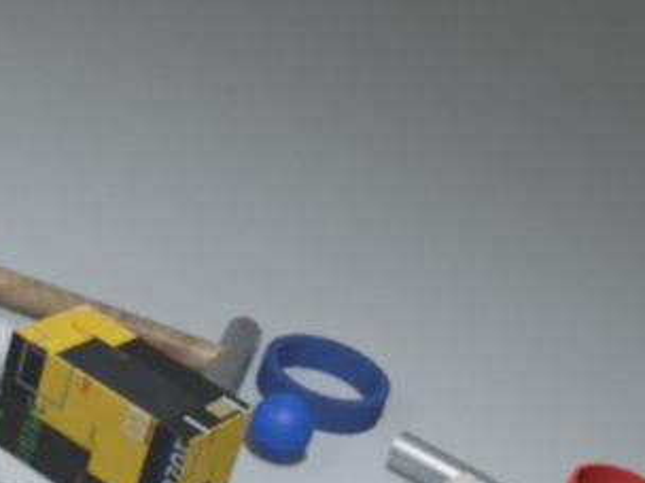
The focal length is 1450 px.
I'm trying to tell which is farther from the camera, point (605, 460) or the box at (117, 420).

point (605, 460)

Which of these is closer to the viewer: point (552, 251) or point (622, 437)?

point (622, 437)

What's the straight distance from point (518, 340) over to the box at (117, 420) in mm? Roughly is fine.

503

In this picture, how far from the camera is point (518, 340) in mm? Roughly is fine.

1219

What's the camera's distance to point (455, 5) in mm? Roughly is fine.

2255

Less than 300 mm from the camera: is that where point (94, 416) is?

No.

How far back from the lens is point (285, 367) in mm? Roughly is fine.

1047

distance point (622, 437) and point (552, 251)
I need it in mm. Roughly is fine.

348

